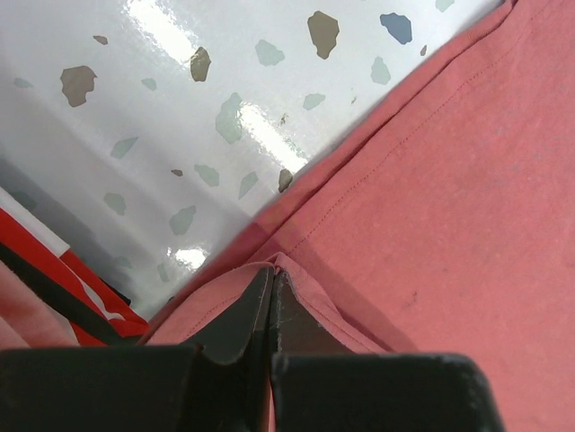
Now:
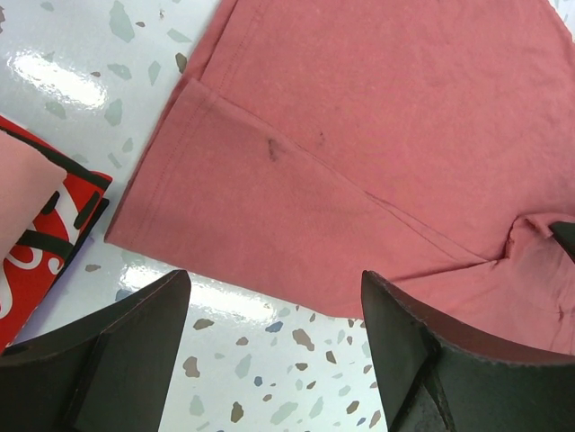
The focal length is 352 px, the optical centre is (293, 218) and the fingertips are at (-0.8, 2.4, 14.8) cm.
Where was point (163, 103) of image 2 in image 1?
[246, 222]
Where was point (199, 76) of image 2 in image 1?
[300, 205]
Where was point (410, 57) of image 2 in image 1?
[557, 230]
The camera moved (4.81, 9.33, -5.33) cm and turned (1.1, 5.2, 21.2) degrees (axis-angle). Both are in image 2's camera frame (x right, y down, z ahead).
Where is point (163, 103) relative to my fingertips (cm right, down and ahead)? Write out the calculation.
Same point in image 1: (246, 222)
Lens distortion: small
Without the rotation = (246, 222) rotated by (-1.1, -5.2, -21.2) degrees = (220, 252)
Shift in y = 252 - 103 = 149 px
Pixels from centre = 252 - 218 = 34 px
Depth = (focal length · move down - pixels from centre · move ahead) / shift = (352 · 9.33 - 34 · (-5.33)) / 149 = (3284.16 - (-181.22)) / 149 = 3465.38 / 149 = 23.3 cm
Right of the camera = (x - centre x) · depth / focal length = (163 - 293) · 23.3 / 352 = -8.6 cm
Down from the camera = (y - centre y) · depth / focal length = (103 - 218) · 23.3 / 352 = -7.6 cm
From the fingertips = (right, down, depth) - fingertips = (-8.6, -7.6, 23.3) - (-0.8, 2.4, 14.8) = (-7.8, -10.0, 8.5) cm
Is that point where the fingertips would close? no
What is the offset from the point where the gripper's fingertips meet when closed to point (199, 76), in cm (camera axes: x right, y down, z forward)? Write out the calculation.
Same point in image 1: (300, 205)
Lens distortion: small
Without the rotation = (300, 205) rotated by (-1.1, -5.2, -21.2) degrees = (265, 216)
Shift in y = 216 - 76 = 140 px
Pixels from centre = 216 - 218 = -2 px
Depth = (focal length · move down - pixels from centre · move ahead) / shift = (352 · 9.33 - (-2) · (-5.33)) / 140 = (3284.16 - 10.66) / 140 = 3273.5 / 140 = 23.4 cm
Right of the camera = (x - centre x) · depth / focal length = (199 - 293) · 23.4 / 352 = -6.2 cm
Down from the camera = (y - centre y) · depth / focal length = (76 - 218) · 23.4 / 352 = -9.4 cm
From the fingertips = (right, down, depth) - fingertips = (-6.2, -9.4, 23.4) - (-0.8, 2.4, 14.8) = (-5.4, -11.8, 8.6) cm
Is that point where the fingertips would close? no
